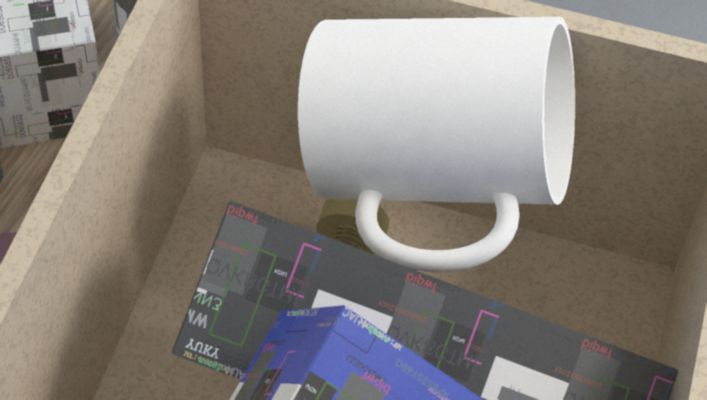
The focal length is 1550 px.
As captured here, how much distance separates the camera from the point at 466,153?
690 mm

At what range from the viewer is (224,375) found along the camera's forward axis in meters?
0.813

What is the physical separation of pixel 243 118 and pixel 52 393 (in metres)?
0.213

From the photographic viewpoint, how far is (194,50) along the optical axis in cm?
82.0

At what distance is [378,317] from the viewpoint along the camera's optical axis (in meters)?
0.675

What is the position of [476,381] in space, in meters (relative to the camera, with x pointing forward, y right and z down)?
(0.678, 0.054, 0.079)

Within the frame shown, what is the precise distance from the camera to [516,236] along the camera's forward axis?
0.873 metres

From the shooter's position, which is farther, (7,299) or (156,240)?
(156,240)

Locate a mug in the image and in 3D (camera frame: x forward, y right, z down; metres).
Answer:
(438, 121), at (0.688, 0.038, -0.035)

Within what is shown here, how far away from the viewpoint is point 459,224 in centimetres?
87.6

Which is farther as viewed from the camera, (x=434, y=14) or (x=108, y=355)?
(x=108, y=355)

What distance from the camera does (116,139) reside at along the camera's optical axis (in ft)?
2.374

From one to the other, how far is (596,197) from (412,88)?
0.185 meters

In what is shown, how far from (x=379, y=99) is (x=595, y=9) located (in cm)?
59.6

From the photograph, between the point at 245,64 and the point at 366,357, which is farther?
the point at 245,64

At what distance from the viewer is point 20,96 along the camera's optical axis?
865 mm

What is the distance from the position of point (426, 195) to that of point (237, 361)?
0.396 feet

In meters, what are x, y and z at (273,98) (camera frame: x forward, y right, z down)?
(0.849, -0.044, -0.056)
